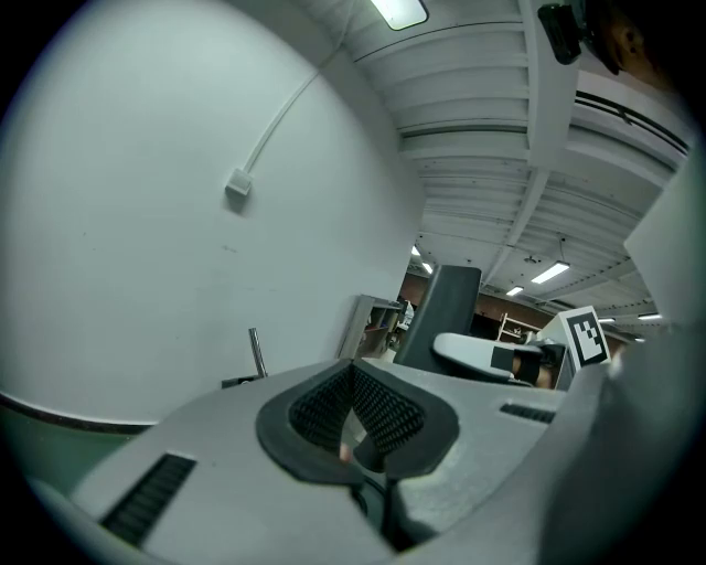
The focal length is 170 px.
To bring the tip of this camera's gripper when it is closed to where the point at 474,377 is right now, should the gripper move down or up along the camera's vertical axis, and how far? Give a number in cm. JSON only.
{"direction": "down", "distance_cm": 3.5}

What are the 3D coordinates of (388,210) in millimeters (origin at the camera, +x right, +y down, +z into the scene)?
(338, -678, 1492)

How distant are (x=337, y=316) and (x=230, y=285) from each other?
0.813m

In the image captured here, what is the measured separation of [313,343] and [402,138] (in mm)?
2080

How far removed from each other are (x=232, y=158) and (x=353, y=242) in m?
0.901

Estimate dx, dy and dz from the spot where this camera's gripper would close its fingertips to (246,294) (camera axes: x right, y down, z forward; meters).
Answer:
(-0.513, 0.007, 0.601)

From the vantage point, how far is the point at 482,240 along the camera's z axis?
2841mm

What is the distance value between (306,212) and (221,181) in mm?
443

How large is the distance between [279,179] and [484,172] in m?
2.049

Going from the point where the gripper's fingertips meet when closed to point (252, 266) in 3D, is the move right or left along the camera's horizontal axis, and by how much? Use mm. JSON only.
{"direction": "left", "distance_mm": 478}

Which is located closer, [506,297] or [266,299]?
[266,299]

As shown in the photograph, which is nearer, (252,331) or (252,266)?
(252,331)

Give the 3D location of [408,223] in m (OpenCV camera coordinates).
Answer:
(0.680, -0.711, 1.923)

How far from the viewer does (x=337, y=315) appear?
4.221ft

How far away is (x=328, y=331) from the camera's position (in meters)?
1.255

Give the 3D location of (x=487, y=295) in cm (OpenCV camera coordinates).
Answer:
(530.2, 54.8, 555.8)

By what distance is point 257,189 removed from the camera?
62.0cm

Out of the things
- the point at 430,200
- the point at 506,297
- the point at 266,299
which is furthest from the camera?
the point at 506,297

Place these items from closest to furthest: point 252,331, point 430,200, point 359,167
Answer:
point 252,331, point 359,167, point 430,200

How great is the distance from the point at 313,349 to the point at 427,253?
191.37 inches

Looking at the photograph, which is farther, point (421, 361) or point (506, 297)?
point (506, 297)

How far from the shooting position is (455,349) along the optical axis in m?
0.132

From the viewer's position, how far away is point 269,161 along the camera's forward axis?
0.614 metres

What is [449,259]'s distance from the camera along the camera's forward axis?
15.726 ft

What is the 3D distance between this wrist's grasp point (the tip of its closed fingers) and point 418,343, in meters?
0.077

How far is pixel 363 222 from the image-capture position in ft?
4.106

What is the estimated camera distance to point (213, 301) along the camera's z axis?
1.955ft
